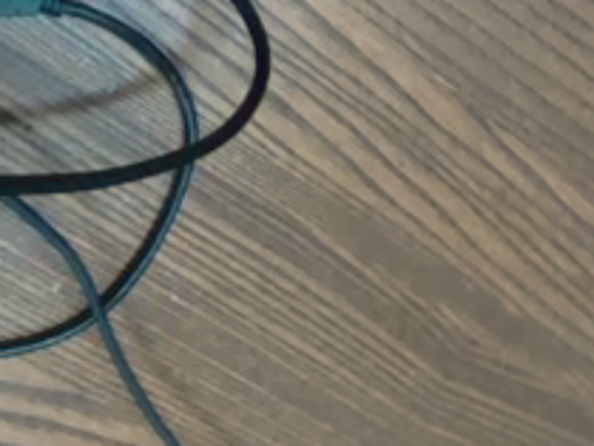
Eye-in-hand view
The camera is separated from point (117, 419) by 33 cm.
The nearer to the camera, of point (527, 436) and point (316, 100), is point (316, 100).
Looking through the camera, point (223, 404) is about 35 cm away.
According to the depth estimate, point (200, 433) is 35 cm from the camera.
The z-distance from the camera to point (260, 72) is 31 cm.
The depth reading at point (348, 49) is 32 cm.
